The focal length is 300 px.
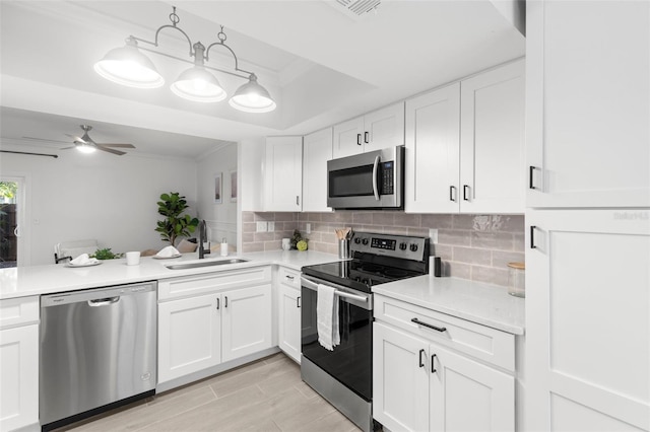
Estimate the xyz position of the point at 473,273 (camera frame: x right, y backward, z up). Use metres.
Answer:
(0.97, -1.95, -0.37)

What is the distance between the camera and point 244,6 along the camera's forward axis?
1.14 meters

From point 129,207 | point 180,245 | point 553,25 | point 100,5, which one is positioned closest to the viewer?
point 553,25

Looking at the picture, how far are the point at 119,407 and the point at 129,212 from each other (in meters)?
4.81

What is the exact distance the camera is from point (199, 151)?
19.6 ft

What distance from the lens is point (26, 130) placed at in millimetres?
4383

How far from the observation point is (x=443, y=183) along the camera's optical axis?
182cm

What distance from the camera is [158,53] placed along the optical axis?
1.91 m

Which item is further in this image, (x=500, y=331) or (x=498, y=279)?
(x=498, y=279)

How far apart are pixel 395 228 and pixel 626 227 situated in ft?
5.14

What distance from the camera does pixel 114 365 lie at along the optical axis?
2.01 meters

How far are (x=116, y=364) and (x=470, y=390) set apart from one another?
7.12 feet

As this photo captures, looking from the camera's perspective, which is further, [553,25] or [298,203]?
[298,203]

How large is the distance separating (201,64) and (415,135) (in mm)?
1325

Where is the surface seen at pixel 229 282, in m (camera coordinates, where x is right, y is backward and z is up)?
(-0.81, -2.53, -0.56)

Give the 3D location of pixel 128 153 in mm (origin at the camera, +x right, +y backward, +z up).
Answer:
(-3853, -5891, 1224)

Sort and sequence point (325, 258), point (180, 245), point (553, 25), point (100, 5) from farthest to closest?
point (180, 245)
point (325, 258)
point (100, 5)
point (553, 25)

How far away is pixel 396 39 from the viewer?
1360mm

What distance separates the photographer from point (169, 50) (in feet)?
6.79

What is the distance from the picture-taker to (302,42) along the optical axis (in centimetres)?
138

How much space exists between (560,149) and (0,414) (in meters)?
3.02

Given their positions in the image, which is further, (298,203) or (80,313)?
(298,203)

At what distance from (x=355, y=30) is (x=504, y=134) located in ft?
2.97
